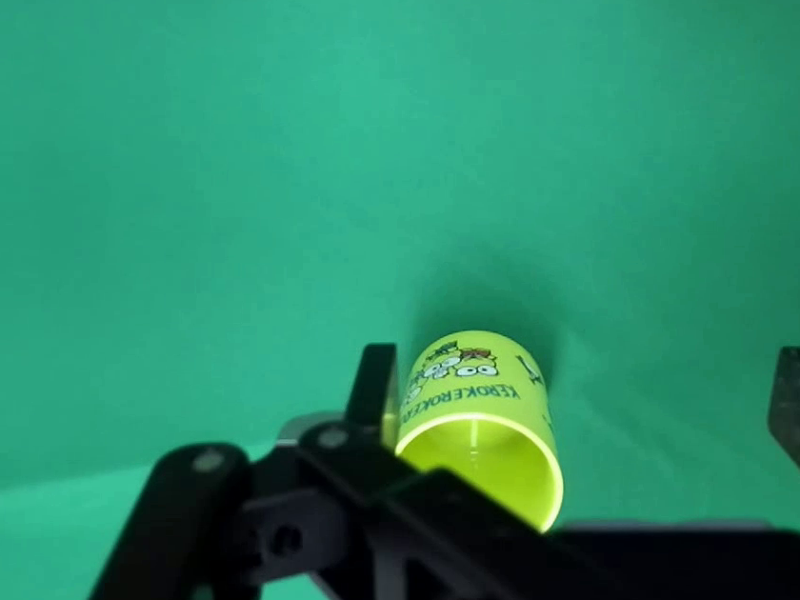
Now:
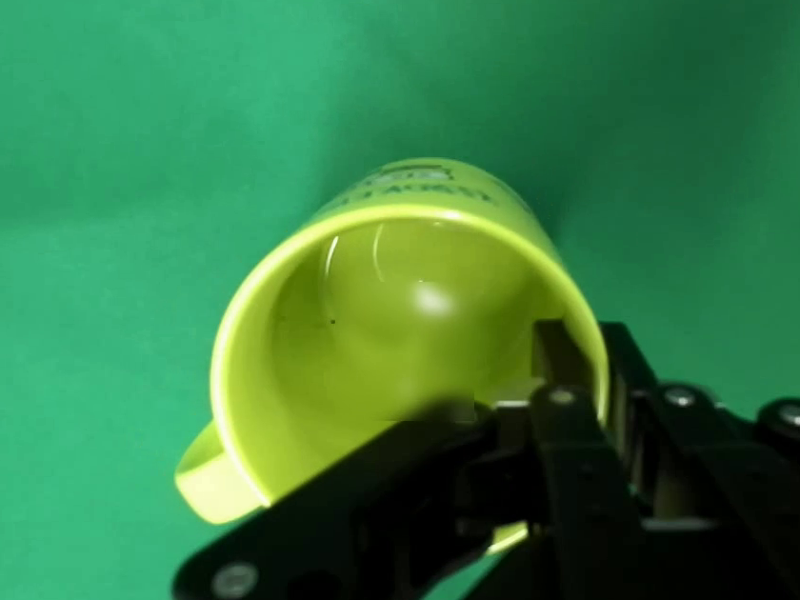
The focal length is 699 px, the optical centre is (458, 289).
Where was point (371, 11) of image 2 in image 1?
[502, 292]
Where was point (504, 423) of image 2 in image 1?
on the gripper
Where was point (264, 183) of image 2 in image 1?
hidden
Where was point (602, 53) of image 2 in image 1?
[643, 294]
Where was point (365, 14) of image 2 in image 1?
[499, 294]
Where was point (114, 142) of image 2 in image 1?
hidden
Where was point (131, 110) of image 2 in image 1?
hidden
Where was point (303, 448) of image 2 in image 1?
hidden
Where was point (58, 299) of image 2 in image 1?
hidden
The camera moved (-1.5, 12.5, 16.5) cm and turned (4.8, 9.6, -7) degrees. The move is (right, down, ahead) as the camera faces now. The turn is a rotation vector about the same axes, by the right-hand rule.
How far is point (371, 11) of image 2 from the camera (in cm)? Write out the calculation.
Same point in image 1: (502, 292)
Lens distortion: small
Without the rotation = (502, 292) rotated by (-4.8, -9.6, 7) degrees = (380, 349)
Parallax in y = 349 - 11 = 338 px
Pixels from centre = 349 - 289 = 60 px
Depth = (focal length * move down - pixels from centre * move ahead) / parallax = (699 * 12.5 - 60 * 16.5) / 338 = (8737.5 - 990) / 338 = 7747.5 / 338 = 22.9 cm
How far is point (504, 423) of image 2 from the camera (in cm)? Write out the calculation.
Same point in image 1: it moves with the camera, so can't triangulate
Estimated depth: about 12.7 cm
